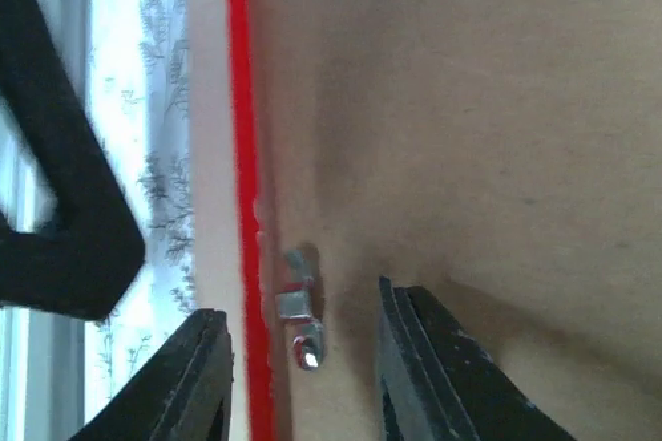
Question: hand lined up w/ the metal clip located at (297, 298) to within 2.3 cm? Return JSON.
Answer: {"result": true}

Question: How far away from the viewer does the metal clip located at (297, 298) sit? Give it in centimeters. Return JSON.
Answer: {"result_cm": 12.0}

